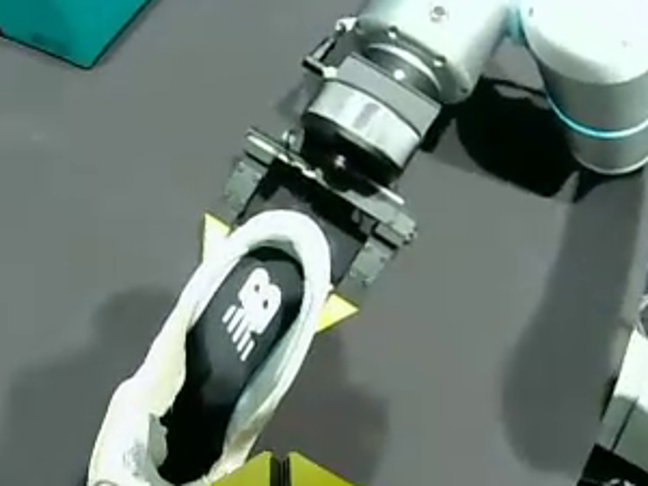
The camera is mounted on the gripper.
Is the spot at (5, 212) less than 800mm out from the lens? Return JSON.
Answer: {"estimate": true}
I'm checking: the spot at (398, 344) further than 600mm from the camera? Return JSON.
Answer: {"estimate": false}
Camera distance of the spot at (491, 409)? Report lengths in millimetres. Return JSON.
Answer: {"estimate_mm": 369}
